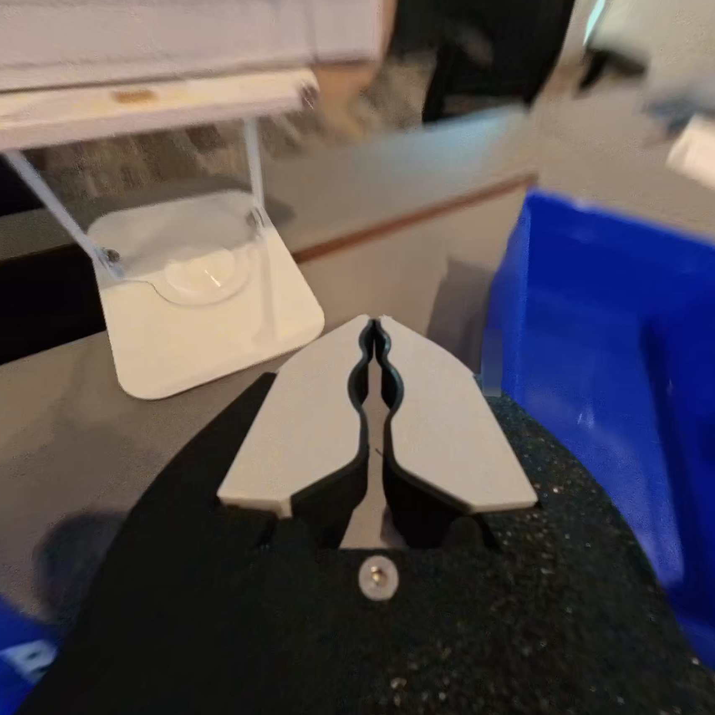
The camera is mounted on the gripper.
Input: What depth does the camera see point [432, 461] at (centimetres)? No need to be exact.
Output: 7 centimetres
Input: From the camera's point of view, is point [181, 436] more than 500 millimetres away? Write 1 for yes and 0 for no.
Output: 0
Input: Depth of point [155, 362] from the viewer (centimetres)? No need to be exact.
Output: 28 centimetres
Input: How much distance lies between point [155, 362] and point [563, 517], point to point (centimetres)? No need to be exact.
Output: 29 centimetres
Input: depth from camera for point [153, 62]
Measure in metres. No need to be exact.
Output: 0.18 metres
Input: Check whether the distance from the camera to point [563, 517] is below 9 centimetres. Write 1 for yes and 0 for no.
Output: 1
